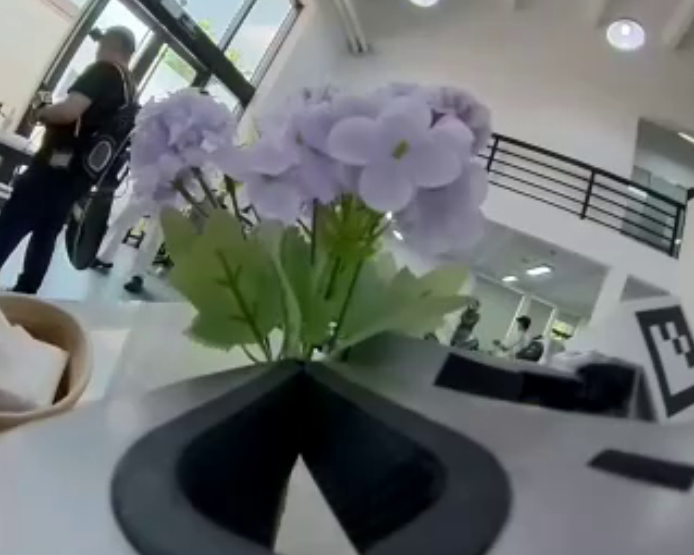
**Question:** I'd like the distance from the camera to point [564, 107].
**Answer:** 4.66 m.

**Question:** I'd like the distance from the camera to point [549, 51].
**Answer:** 4.65 m.

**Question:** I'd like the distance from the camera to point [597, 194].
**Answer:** 4.55 m.

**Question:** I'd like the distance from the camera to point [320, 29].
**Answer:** 4.75 m.

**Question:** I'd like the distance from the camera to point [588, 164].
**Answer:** 4.56 m.

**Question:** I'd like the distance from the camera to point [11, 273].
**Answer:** 1.58 m.

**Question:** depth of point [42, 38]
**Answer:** 1.68 m.

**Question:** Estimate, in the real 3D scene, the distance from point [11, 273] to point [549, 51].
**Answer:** 7.83 m.

